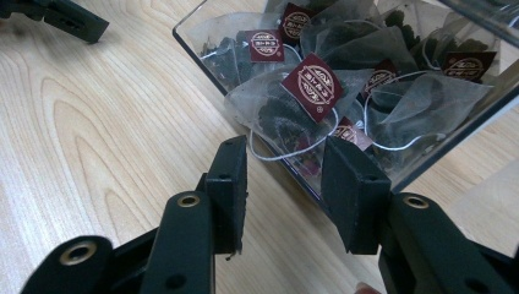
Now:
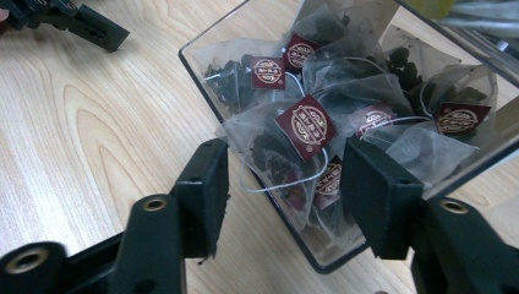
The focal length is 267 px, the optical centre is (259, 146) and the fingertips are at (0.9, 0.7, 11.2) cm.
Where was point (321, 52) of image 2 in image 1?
[317, 19]
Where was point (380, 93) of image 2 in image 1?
[383, 51]
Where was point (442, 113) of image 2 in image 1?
[447, 64]
